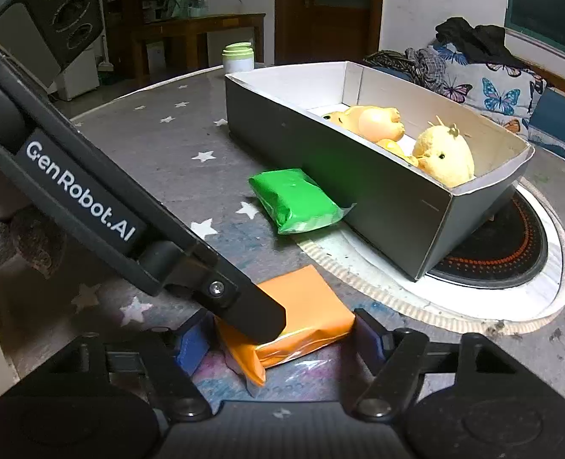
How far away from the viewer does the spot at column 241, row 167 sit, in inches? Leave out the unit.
11.7

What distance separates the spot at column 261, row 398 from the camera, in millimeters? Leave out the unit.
135

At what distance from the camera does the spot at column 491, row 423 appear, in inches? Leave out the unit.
1.6

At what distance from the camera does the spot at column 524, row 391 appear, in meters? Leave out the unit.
0.047

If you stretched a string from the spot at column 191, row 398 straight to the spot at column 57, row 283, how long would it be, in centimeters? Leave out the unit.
18.9

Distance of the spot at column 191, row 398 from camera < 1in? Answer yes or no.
No.

